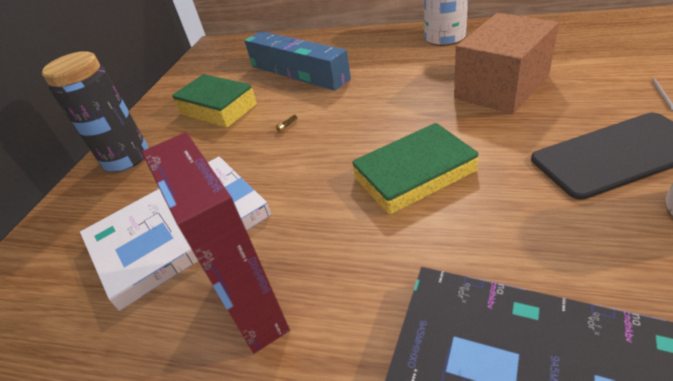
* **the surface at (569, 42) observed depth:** 64 centimeters
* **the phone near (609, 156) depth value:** 44 centimeters
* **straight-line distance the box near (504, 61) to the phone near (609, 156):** 15 centimeters
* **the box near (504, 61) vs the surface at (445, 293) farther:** the box near (504, 61)
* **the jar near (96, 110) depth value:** 51 centimeters
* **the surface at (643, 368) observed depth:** 27 centimeters
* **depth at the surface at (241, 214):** 45 centimeters
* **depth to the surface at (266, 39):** 70 centimeters
